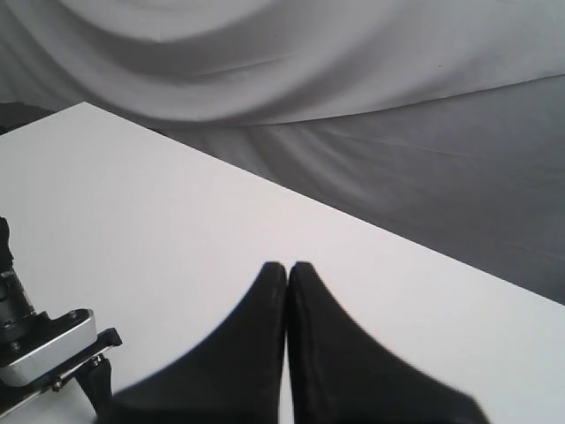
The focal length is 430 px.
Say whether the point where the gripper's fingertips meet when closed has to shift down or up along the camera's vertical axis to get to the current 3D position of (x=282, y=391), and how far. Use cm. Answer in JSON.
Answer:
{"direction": "down", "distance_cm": 18.1}

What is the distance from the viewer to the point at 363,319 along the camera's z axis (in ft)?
1.80

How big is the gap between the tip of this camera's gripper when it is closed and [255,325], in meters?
0.04

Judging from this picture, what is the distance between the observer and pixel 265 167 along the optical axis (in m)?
1.54

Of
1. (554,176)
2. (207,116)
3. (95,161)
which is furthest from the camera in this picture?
(207,116)

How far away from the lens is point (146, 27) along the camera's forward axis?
1374 mm

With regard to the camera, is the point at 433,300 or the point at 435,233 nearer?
the point at 433,300

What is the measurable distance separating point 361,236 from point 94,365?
401 millimetres

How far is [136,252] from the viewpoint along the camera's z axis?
65.2 centimetres

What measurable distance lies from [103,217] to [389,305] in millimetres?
471

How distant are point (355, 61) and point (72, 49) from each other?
112.5 centimetres

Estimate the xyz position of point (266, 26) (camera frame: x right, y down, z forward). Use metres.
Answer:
(-0.043, -0.457, 1.199)

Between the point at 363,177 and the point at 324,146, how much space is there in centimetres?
15.4

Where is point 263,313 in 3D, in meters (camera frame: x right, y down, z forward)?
(-0.004, 0.024, 0.087)

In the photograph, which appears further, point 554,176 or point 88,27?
point 88,27

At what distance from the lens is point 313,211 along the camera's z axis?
2.359ft

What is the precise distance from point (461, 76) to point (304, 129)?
0.49 meters

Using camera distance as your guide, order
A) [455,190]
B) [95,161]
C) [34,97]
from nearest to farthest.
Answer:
[95,161] → [455,190] → [34,97]

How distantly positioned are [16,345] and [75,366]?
0.258 ft

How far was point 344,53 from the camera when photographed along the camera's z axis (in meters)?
1.12

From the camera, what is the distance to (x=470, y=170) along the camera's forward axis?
3.687ft

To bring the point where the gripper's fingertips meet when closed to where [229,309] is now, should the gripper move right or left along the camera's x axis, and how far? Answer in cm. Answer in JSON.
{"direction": "left", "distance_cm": 6.9}

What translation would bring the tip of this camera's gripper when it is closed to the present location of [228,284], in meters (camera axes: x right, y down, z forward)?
(-0.075, 0.091, 0.478)

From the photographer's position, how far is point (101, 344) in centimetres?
44.3

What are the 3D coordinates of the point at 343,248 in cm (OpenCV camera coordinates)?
(9.3, 8.2, 64.8)

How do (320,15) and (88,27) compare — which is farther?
(88,27)

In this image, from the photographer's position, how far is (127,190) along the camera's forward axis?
778mm
